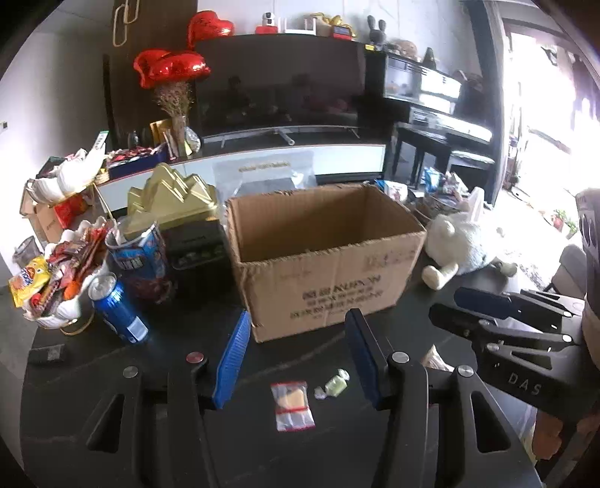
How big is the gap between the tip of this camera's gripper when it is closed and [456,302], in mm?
139

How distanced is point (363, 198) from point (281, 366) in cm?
29.0

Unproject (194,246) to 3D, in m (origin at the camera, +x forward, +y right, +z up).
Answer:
(0.349, -0.167, 0.014)

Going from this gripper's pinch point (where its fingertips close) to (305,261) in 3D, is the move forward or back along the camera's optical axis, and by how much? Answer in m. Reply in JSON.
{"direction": "forward", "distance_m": 0.090}

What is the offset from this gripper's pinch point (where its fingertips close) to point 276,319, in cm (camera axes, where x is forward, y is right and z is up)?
(14.4, -2.5, -4.3)

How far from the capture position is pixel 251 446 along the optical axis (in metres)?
0.20

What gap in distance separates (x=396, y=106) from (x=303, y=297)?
5.034ft

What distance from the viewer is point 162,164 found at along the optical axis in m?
0.36

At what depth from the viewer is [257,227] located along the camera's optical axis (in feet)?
1.15

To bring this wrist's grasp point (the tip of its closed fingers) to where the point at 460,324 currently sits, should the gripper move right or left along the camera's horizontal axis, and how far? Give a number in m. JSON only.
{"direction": "right", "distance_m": 0.104}

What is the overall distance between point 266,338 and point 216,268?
0.468ft

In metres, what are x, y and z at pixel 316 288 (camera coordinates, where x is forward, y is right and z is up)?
(0.254, 0.022, -0.037)

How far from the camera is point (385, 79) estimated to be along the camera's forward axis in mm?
1191

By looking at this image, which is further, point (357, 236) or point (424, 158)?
point (424, 158)

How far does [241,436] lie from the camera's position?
0.669 feet

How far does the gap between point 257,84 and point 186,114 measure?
493mm

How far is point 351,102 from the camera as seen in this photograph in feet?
4.60

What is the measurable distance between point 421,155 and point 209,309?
194.9cm

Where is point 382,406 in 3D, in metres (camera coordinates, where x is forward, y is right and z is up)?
(0.063, 0.029, -0.052)

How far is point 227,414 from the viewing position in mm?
224

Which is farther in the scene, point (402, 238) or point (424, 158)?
point (424, 158)

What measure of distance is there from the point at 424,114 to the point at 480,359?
1622mm

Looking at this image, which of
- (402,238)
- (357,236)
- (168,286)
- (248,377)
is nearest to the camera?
(402,238)

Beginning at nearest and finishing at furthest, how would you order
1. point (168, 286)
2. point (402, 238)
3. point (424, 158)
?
point (402, 238) → point (168, 286) → point (424, 158)

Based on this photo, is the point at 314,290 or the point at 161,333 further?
the point at 161,333

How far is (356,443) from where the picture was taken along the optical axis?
0.20 meters

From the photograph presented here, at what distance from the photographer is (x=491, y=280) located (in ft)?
1.28
